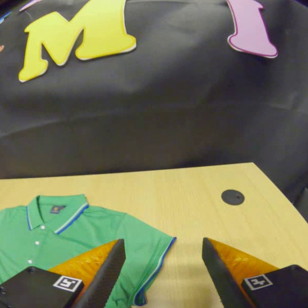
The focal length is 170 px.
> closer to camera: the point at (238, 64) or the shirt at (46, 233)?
shirt at (46, 233)
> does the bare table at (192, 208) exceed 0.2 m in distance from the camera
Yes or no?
yes
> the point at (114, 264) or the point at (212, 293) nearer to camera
point at (114, 264)
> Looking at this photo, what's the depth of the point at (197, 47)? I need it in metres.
0.309
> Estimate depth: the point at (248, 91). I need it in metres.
0.356
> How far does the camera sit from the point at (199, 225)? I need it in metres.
0.273
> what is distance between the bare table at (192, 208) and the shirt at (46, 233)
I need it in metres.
0.317
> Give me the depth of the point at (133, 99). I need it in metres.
0.376
